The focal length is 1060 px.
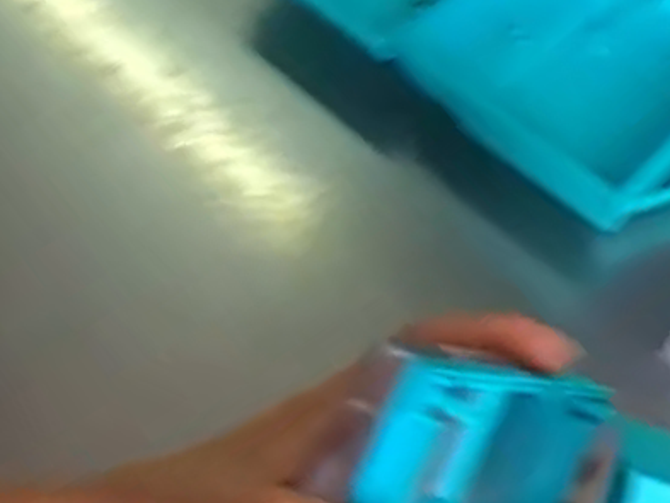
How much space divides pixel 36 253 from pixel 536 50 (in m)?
0.329

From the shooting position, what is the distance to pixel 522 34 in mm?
477

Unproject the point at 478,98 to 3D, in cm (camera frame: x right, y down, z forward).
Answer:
(6.3, -6.8, 47.1)

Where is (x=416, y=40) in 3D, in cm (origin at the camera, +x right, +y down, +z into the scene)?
(3.6, -9.3, 46.5)

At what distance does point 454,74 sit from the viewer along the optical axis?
470 millimetres

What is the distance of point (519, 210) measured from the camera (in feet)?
1.548

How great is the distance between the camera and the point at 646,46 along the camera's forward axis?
0.473 meters

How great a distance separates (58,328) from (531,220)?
33.6cm

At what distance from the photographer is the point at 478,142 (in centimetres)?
46.3

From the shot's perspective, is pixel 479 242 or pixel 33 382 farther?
pixel 33 382

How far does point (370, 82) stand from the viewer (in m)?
0.468

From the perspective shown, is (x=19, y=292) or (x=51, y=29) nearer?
(x=51, y=29)

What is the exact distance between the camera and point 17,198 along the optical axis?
0.612 m

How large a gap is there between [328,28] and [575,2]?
115 mm

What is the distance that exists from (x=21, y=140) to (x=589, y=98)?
0.309 meters

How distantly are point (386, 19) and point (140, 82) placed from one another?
12.3 centimetres

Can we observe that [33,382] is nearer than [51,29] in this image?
No

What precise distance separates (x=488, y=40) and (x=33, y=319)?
34.3cm

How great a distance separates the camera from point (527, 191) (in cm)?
46.4

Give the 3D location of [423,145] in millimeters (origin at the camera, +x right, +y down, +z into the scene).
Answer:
(40, -48, 480)

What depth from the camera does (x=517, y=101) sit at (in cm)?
47.2
